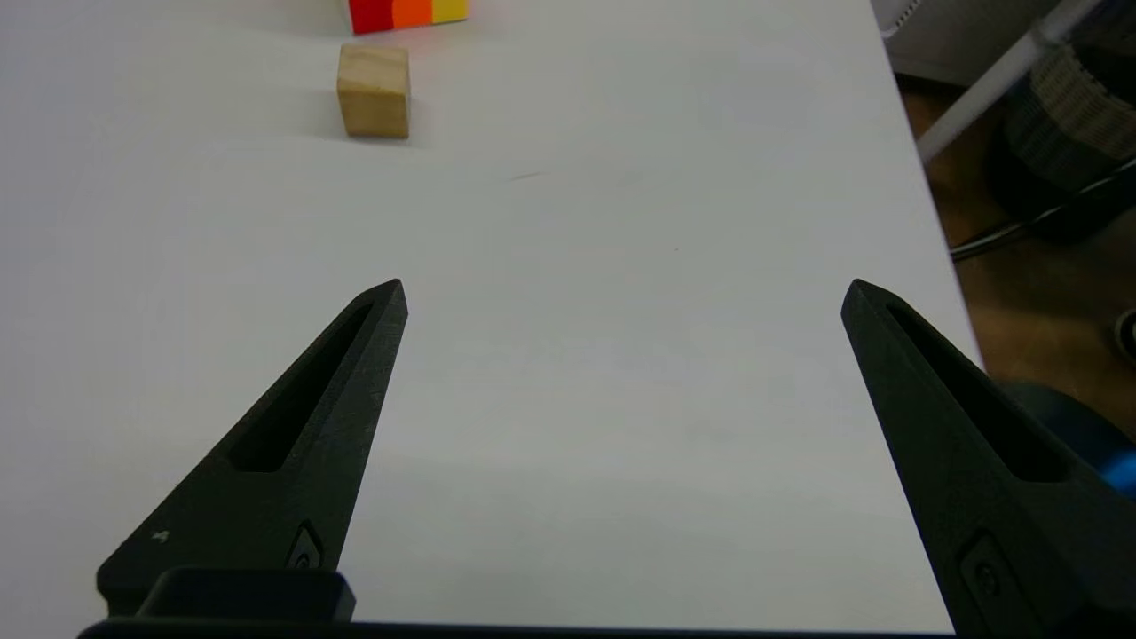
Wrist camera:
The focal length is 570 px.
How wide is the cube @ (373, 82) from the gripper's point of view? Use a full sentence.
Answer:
To grasp the cube @ (373, 82), the gripper must open about 0.029 m.
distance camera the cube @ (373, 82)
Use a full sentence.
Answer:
The photo places the cube @ (373, 82) at a depth of 0.234 m.
